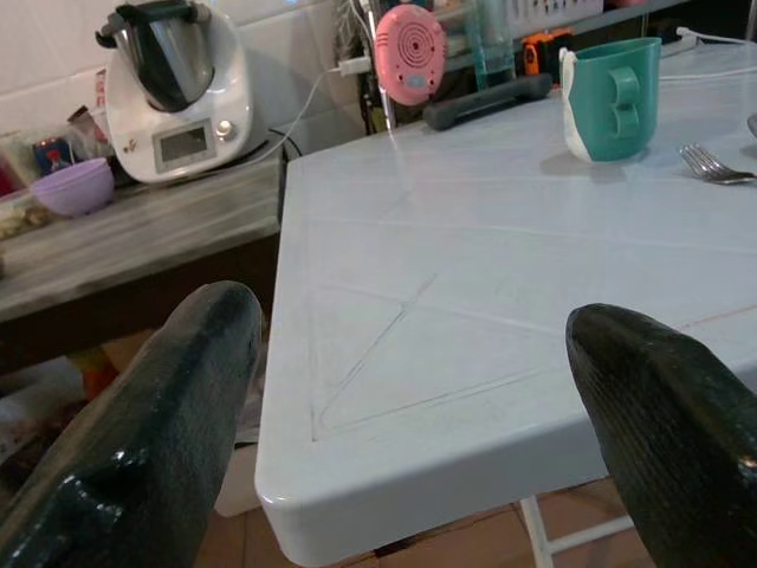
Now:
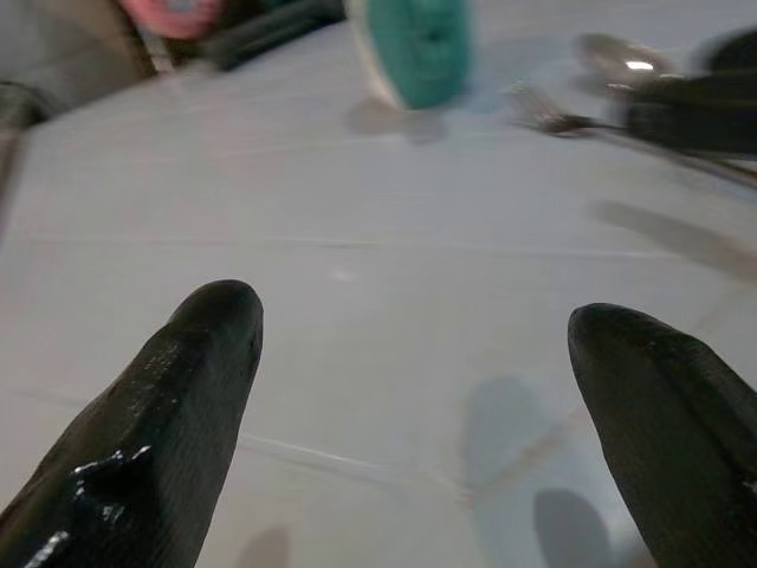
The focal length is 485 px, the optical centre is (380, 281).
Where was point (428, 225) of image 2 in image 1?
[605, 229]
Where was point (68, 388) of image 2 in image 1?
[355, 290]
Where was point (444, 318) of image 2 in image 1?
[611, 275]
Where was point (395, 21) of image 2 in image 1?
[598, 96]
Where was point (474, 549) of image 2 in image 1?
hidden
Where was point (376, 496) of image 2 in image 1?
[559, 344]
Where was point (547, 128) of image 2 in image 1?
[710, 177]
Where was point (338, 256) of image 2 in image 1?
[536, 241]
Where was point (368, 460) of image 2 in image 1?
[555, 331]
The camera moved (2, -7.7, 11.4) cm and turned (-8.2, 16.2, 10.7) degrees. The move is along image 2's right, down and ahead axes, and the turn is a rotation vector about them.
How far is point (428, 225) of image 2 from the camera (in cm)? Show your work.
Match in image 1: (605, 229)
Lens distortion: small
With the camera's turn undone = (605, 229) rotated by (8.2, -16.2, -10.7) degrees = (440, 137)
Shift in y = 137 - 225 = -88 px
Pixels from centre = 137 - 281 = -144 px
Depth = (focal length * move down - pixels from centre * move ahead) / shift = (485 * (-7.7) - (-144) * 11.4) / (-88) = (-3734.5 - (-1641.6)) / (-88) = -2092.9 / (-88) = 23.8 cm
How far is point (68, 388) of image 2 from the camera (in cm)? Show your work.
Match in image 1: (355, 290)
Lens distortion: small
With the camera's turn undone = (355, 290) rotated by (8.2, -16.2, -10.7) degrees = (207, 237)
Shift in y = 237 - 388 = -151 px
Pixels from centre = 237 - 281 = -44 px
Depth = (focal length * move down - pixels from centre * move ahead) / shift = (485 * (-7.7) - (-44) * 11.4) / (-151) = (-3734.5 - (-501.6)) / (-151) = -3232.9 / (-151) = 21.4 cm
